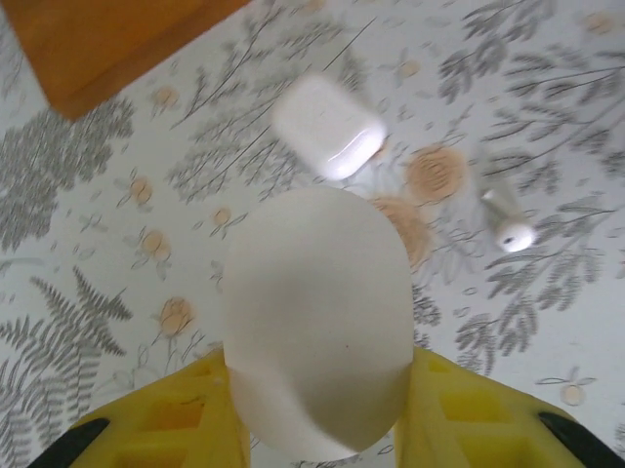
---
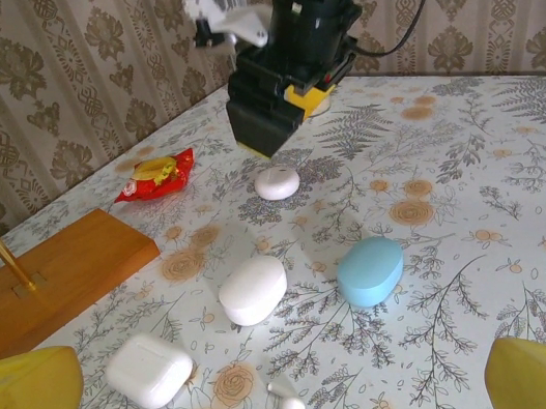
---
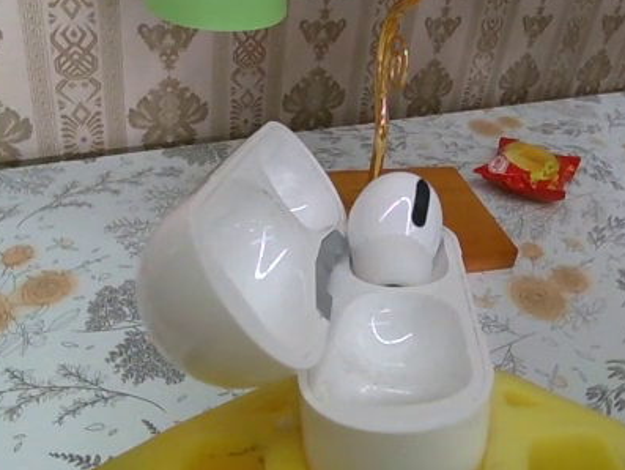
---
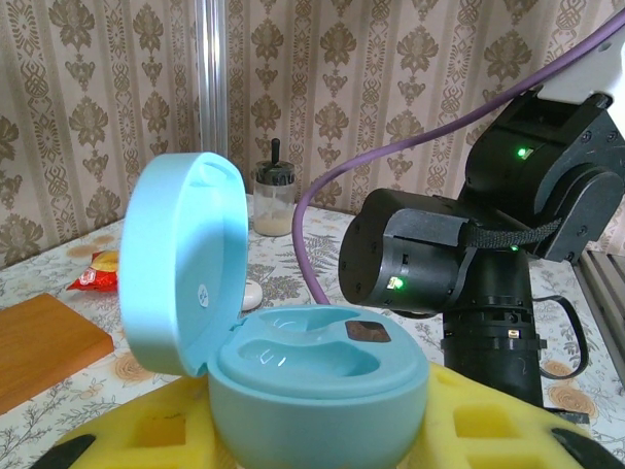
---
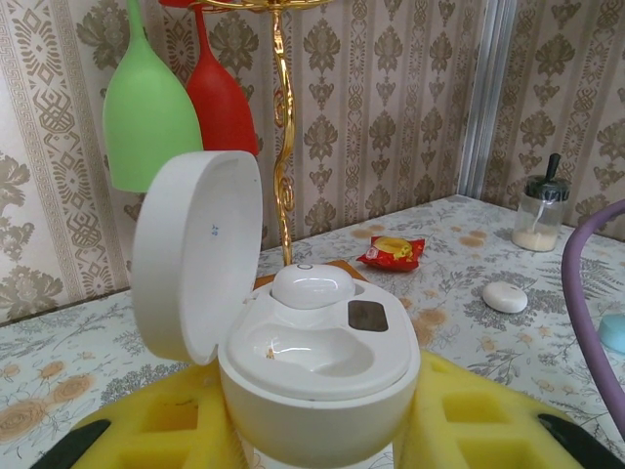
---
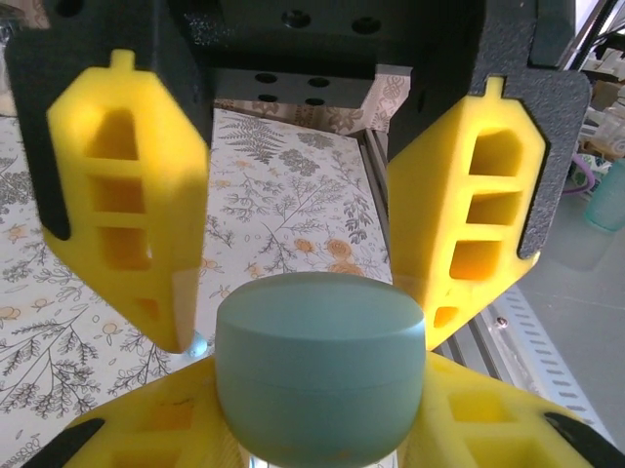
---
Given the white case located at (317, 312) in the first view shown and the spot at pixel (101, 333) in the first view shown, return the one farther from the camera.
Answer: The spot at pixel (101, 333) in the first view shown is deeper.
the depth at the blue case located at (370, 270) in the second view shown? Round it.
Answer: Approximately 29 centimetres.
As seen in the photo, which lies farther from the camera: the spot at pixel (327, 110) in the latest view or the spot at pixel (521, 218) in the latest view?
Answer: That would be the spot at pixel (327, 110) in the latest view.
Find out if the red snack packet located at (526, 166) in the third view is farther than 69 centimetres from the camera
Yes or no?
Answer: No.
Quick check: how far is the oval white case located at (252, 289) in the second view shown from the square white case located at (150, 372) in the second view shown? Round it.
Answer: Close to 9 centimetres.
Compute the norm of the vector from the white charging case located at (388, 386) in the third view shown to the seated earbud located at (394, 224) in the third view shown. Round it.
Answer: Looks like 3 centimetres.
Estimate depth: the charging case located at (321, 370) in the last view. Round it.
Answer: Around 6 centimetres.
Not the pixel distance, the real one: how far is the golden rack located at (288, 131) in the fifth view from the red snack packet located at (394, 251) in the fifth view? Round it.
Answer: Best guess: 27 centimetres.
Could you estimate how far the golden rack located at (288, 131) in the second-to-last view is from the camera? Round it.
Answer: Approximately 34 centimetres.
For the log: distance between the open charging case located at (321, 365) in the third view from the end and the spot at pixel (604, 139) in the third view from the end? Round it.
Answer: Just about 22 centimetres.
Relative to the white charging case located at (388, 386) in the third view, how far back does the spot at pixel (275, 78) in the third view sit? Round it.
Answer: 51 centimetres.
